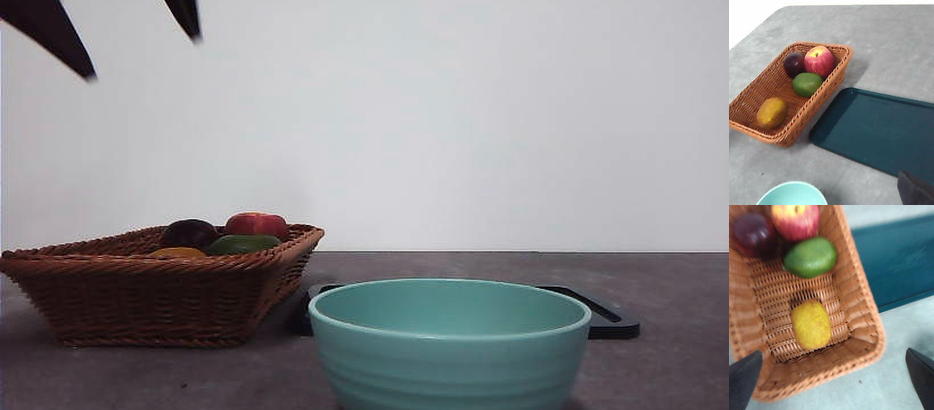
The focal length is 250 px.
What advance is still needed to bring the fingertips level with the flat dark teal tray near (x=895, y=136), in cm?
29.8
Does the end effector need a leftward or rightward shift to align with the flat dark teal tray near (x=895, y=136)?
right
